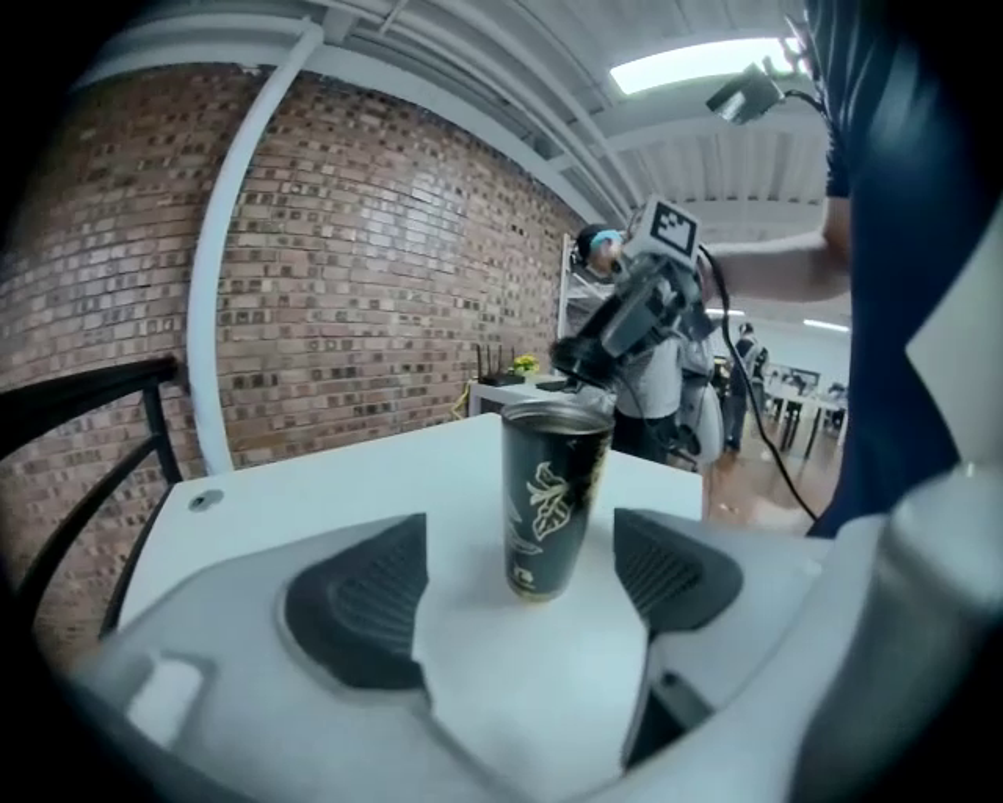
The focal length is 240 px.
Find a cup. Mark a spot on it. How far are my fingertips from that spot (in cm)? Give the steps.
Where the fingertips would meet: pixel (524, 508), depth: about 11.0 cm
Cup: pixel (552, 499), depth: about 17.6 cm
Ahead = object depth - fingertip depth = 17.6 - 11.0 = 6.6 cm
Right of the fingertips: about 2.7 cm
Down from the fingertips: about 2.5 cm
Total distance = sqrt(ahead^2 + right^2 + down^2) = sqrt(6.6^2 + 2.7^2 + 2.5^2) = 7.6 cm
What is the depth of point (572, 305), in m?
2.12
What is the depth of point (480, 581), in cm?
22.2
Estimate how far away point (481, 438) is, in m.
0.59
